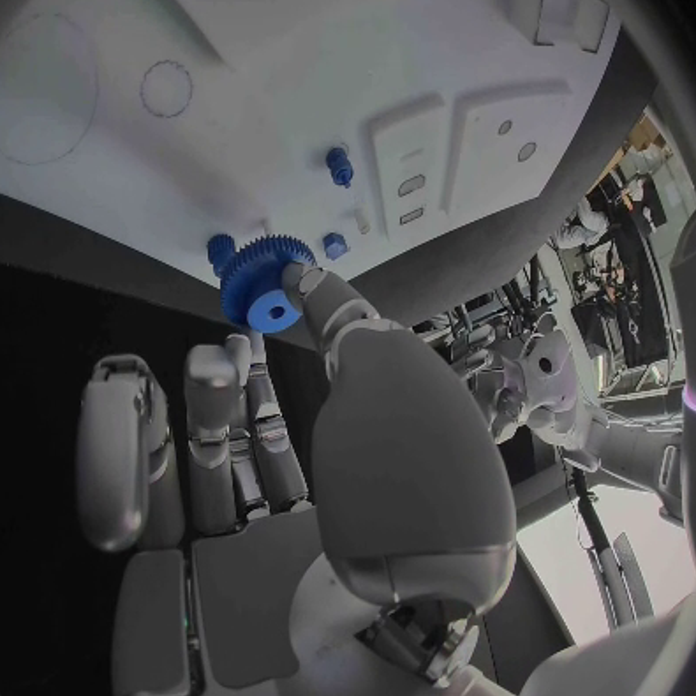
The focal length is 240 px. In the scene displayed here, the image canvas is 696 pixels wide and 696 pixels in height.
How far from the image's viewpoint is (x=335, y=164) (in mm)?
129

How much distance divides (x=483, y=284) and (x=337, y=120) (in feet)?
1.864

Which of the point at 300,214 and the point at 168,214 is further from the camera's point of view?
the point at 300,214

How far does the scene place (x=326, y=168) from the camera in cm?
14.0

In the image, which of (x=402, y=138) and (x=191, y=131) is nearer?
(x=191, y=131)

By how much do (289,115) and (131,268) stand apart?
0.142 m

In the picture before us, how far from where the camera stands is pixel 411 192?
17.8 cm

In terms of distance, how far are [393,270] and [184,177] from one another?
0.899 ft

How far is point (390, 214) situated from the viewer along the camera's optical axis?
19.5 centimetres

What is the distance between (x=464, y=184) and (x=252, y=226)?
0.603 ft

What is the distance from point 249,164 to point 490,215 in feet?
0.985

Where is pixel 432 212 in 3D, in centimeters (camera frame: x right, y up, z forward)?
(8.6, 10.8, 21.9)

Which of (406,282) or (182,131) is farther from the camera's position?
(406,282)

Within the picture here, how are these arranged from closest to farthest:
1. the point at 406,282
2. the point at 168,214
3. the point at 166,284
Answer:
the point at 168,214
the point at 166,284
the point at 406,282

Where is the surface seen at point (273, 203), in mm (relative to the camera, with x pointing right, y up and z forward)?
(-48, 80, 147)

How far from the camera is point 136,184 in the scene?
0.081 m

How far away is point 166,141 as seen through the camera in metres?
0.076

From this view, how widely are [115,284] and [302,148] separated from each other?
0.163m

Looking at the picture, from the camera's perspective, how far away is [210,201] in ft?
0.393

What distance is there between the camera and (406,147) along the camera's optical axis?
13.6cm

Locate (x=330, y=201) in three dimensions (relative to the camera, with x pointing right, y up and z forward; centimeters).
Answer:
(-1.1, 8.9, 16.8)

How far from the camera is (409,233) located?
0.784 ft

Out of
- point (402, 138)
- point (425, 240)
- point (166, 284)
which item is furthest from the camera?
point (425, 240)
